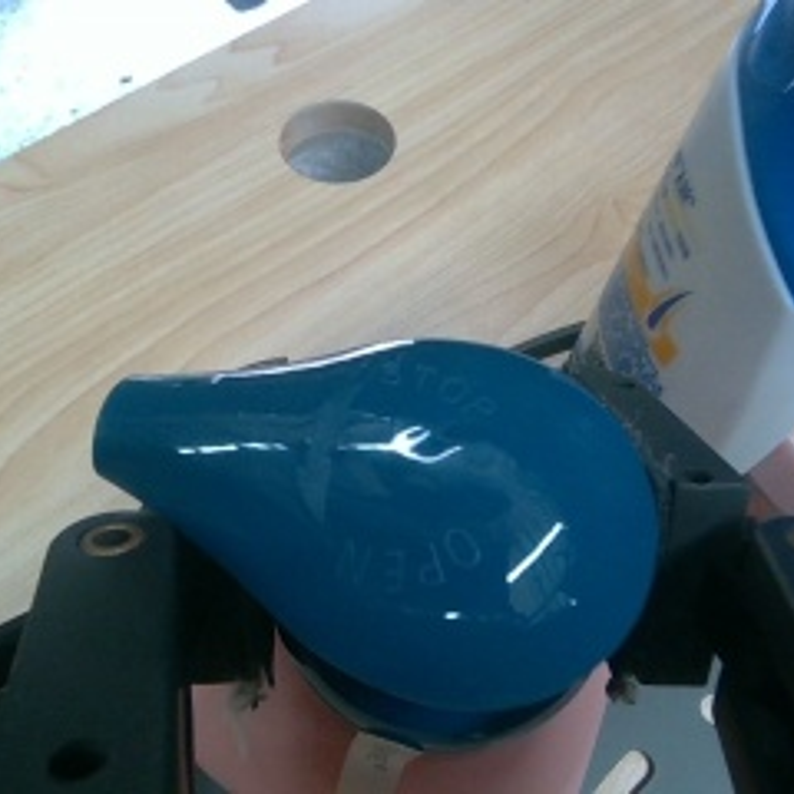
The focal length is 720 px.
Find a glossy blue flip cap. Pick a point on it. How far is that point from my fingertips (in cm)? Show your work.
Where the fingertips would meet: pixel (418, 445), depth: about 11.4 cm
Glossy blue flip cap: pixel (401, 481), depth: about 6.9 cm
Forward = object depth - fingertip depth = 6.9 - 11.4 = -4.5 cm
Right of the fingertips: about -0.5 cm
Down from the fingertips: about 0.1 cm
Straight-line distance = sqrt(forward^2 + right^2 + down^2) = sqrt((-4.5)^2 + (-0.5)^2 + 0.1^2) = 4.5 cm
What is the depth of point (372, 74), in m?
0.330
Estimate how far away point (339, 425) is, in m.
0.072
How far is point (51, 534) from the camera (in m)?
0.228
